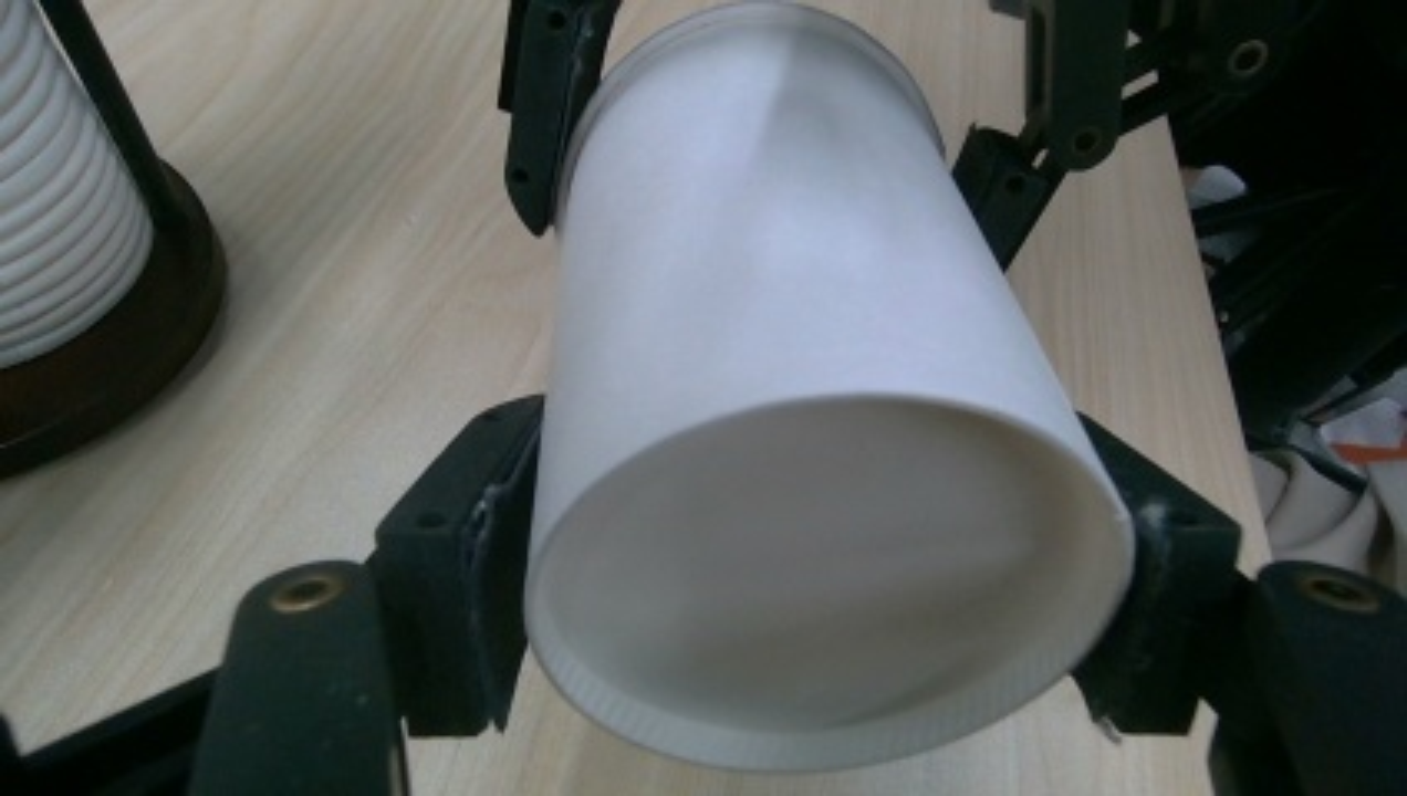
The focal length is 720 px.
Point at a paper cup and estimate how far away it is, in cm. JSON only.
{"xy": [834, 548], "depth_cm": 6.8}
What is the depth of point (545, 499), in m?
0.066
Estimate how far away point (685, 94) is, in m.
0.092
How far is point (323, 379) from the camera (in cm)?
18.0
